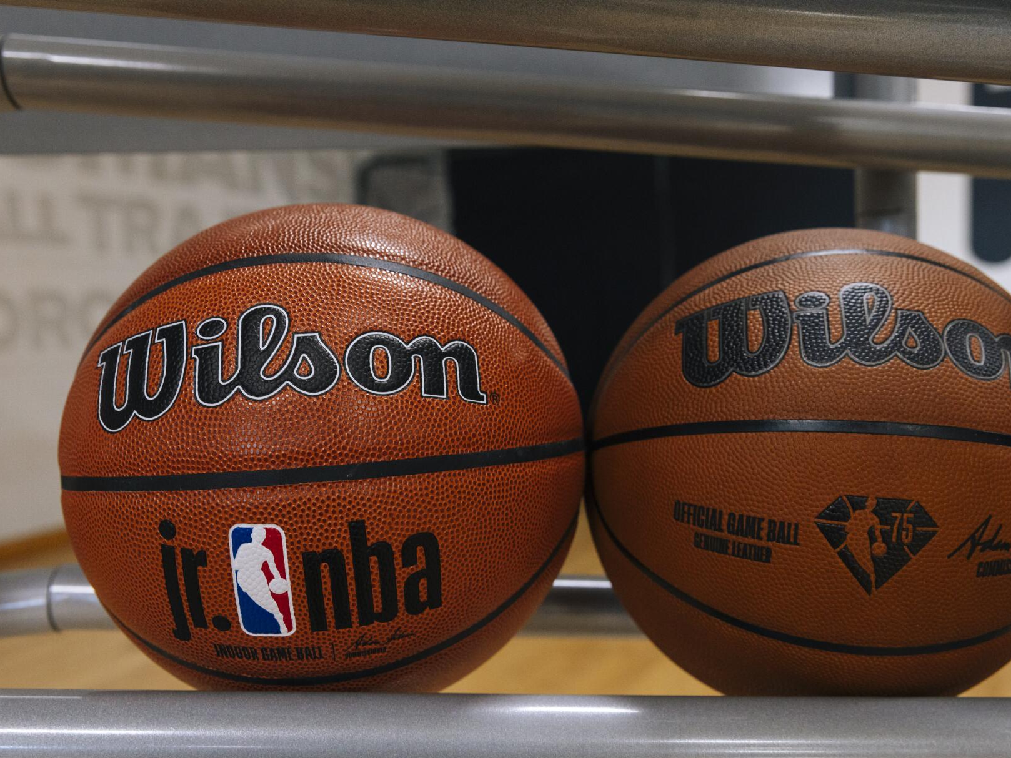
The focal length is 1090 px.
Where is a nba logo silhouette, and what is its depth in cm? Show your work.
Position in the image: (260, 580)
Endpoints: (252, 524), (270, 635)
Apparent size = √((270 − 252)² + (635 − 524)²) = 112 px
Actual size ≈ 5.3 cm
Distance from the camera = focal length × actual size / apparent size = 1090 × 5.3 / 112 = 51.6 cm
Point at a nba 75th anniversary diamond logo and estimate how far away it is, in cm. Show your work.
Position in the image: (875, 535)
Endpoints: (820, 532), (931, 537)
Apparent size = √((931 − 820)² + (537 − 532)²) = 111 px
Actual size ≈ 5.5 cm
Distance from the camera = focal length × actual size / apparent size = 1090 × 5.5 / 111 = 54.0 cm
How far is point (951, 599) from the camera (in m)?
0.545
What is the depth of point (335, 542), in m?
0.511
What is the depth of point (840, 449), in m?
0.542
